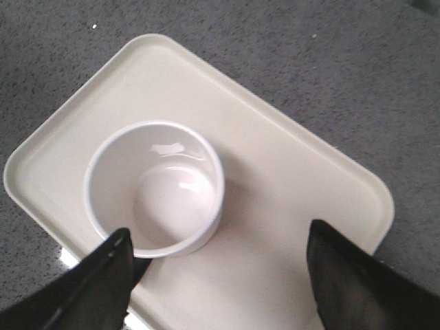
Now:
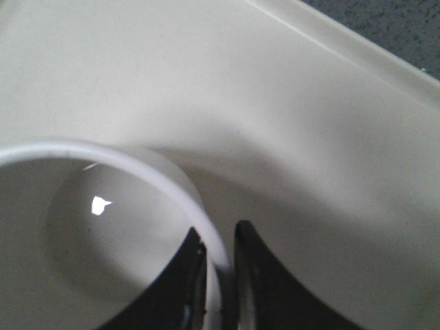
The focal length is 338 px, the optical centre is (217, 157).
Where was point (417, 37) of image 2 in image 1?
[331, 130]
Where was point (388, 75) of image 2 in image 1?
[315, 146]
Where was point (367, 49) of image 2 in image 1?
[304, 133]
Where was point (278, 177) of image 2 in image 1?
[256, 196]
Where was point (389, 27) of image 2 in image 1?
[317, 123]
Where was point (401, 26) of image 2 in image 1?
[322, 123]
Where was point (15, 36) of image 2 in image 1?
[106, 106]
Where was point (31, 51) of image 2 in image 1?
[115, 115]
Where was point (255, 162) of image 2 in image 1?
[243, 187]
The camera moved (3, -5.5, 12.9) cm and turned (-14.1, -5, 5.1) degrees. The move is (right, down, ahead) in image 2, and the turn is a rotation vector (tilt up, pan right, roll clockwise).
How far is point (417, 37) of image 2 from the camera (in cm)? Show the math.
Same point in image 1: (331, 130)
Lens distortion: small
Without the rotation = (331, 130) rotated by (14.1, 5, -5.1) degrees = (366, 28)
Shift in x = 366 - 417 = -51 px
Pixels from centre = 366 - 217 = 149 px
Depth = (focal length * move right - pixels from centre * move ahead) / shift = (338 * 3 - 149 * 12.9) / (-51) = (1014 - 1922.1) / (-51) = -908.1 / (-51) = 17.8 cm
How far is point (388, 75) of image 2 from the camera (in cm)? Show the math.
Same point in image 1: (315, 146)
Lens distortion: small
Without the rotation = (315, 146) rotated by (14.1, 5, -5.1) degrees = (348, 48)
Shift in x = 348 - 388 = -40 px
Pixels from centre = 348 - 217 = 131 px
Depth = (focal length * move right - pixels from centre * move ahead) / shift = (338 * 3 - 131 * 12.9) / (-40) = (1014 - 1689.9) / (-40) = -675.9 / (-40) = 16.9 cm
